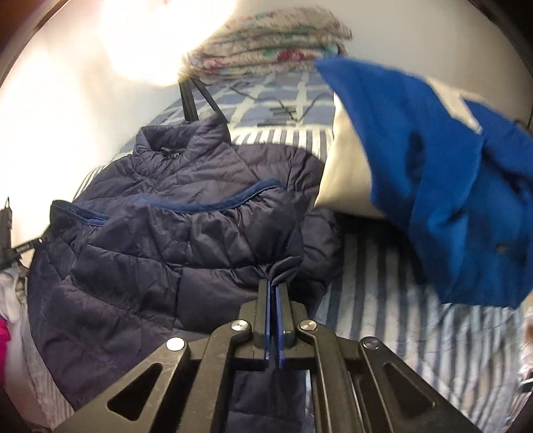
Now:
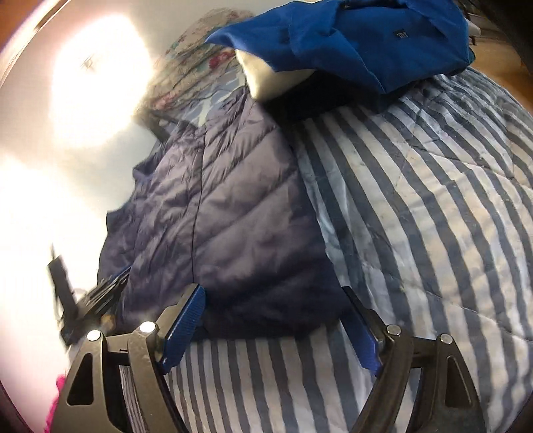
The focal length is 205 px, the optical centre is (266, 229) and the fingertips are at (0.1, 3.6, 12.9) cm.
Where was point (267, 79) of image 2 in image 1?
[352, 194]
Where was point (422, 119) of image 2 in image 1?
[444, 322]
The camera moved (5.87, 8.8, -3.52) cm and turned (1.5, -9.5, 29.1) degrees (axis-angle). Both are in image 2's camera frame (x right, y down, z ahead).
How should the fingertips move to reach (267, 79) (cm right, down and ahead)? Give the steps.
In image 1: (352, 194)
Lens distortion: significant, but it mostly cancels in the depth
Without the rotation = (352, 194) rotated by (-1.5, 9.5, -29.1) degrees = (363, 148)
Parallax in x = 363 - 267 = 96 px
Pixels from centre = 363 - 266 = 97 px
Depth = (focal length * move right - pixels from centre * move ahead) / parallax = (205 * 5.87 - 97 * (-3.52)) / 96 = (1203.35 - (-341.44)) / 96 = 1544.79 / 96 = 16.1 cm
Right of the camera: about 0.1 cm
Down from the camera: about -14.6 cm
From the fingertips = (right, down, depth) - fingertips = (0.1, -14.6, 16.1) - (0.1, 3.6, 12.9) = (0.0, -18.2, 3.2) cm
Between the fingers? no
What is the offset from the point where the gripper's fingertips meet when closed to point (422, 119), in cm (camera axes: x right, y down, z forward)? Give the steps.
In image 1: (444, 322)
Lens distortion: too large to triangulate
Depth: about 11.6 cm
Right of the camera: about 13.2 cm
Down from the camera: about -9.3 cm
From the fingertips = (right, down, depth) - fingertips = (13.2, -9.3, 11.6) - (0.1, 3.6, 12.9) = (13.1, -12.9, -1.3) cm
Between the fingers? no
